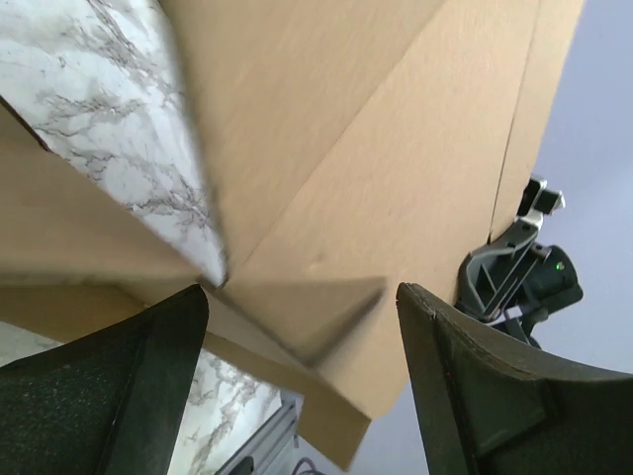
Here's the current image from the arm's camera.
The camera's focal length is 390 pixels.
| depth margin pixel (594,133) over pixel (484,211) | 39.7 centimeters |
| distance camera to pixel (257,451) | 59.1 centimeters |
| pixel (451,449) range from camera | 9.1 centimeters |
| lens-to-pixel (187,170) distance | 47.8 centimeters |
| pixel (567,109) z-depth | 69.3 centimeters |
| pixel (259,388) camera depth | 62.8 centimeters |
| Euclidean pixel (187,170)–pixel (567,109) | 66.5 centimeters |
